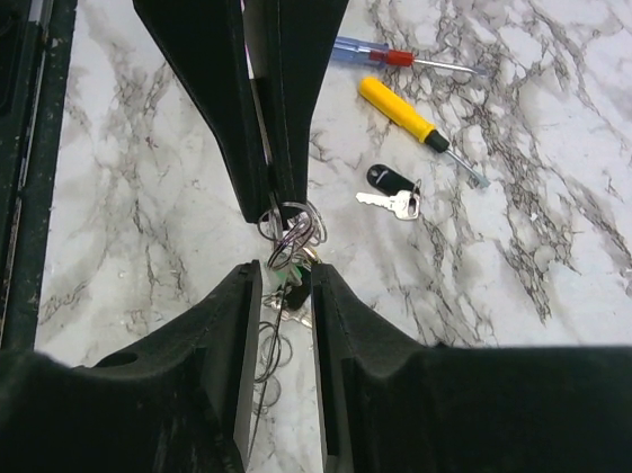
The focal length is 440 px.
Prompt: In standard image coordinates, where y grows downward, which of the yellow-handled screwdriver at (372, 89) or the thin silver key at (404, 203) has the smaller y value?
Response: the yellow-handled screwdriver

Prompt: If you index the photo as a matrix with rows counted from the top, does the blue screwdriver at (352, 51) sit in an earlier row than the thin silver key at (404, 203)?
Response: yes

